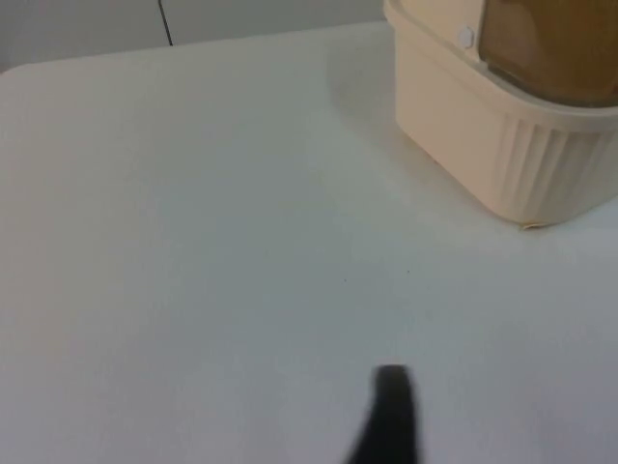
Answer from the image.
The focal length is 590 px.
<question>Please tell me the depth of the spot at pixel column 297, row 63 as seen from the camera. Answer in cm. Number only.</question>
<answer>70.8</answer>
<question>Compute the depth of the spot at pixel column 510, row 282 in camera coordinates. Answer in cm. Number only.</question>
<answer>48.2</answer>
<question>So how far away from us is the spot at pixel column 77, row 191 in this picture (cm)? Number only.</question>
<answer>58.1</answer>
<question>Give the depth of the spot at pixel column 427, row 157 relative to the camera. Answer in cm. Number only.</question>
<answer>58.7</answer>
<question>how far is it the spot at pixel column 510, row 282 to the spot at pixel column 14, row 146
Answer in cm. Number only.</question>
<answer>51.6</answer>
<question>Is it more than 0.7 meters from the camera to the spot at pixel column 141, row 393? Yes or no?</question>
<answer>no</answer>
